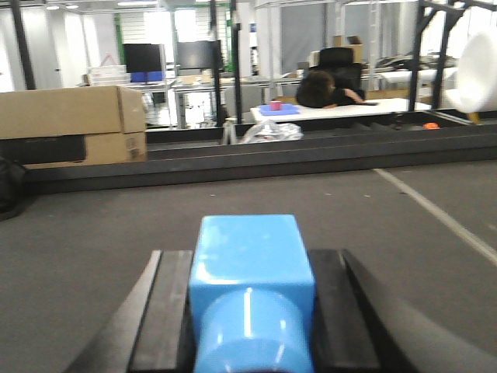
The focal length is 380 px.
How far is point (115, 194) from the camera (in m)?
1.049
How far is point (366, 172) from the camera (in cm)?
108.7
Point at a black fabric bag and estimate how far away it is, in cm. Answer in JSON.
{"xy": [12, 172], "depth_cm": 94.4}
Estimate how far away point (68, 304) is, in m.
0.600
